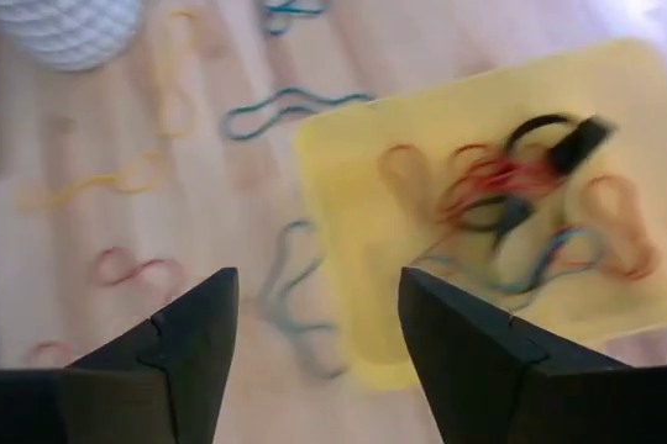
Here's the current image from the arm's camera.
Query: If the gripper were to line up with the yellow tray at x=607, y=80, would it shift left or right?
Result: Right.
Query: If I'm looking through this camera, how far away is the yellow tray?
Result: Approximately 13.1 inches.
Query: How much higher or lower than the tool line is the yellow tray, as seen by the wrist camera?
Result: Up 1.9 inches.
